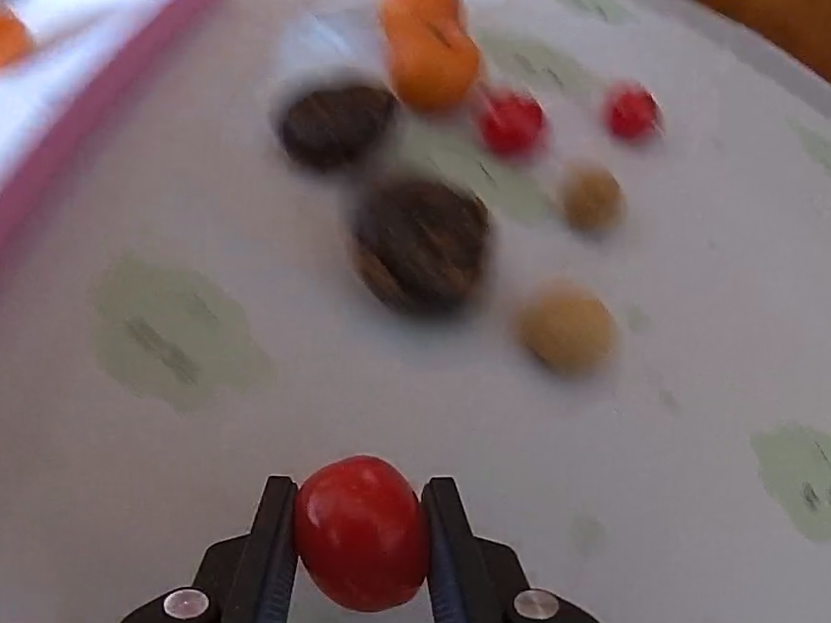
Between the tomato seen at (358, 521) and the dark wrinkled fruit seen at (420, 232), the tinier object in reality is the tomato.
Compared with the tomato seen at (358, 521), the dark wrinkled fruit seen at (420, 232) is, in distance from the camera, farther.
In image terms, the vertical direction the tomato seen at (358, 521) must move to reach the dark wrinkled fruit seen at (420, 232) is up.
